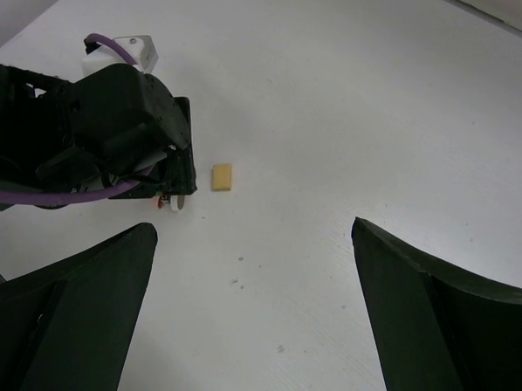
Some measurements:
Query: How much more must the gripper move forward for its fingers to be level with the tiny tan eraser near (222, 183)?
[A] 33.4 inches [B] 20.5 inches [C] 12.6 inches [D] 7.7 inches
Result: [D]
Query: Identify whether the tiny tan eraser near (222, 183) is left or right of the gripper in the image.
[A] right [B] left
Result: [B]
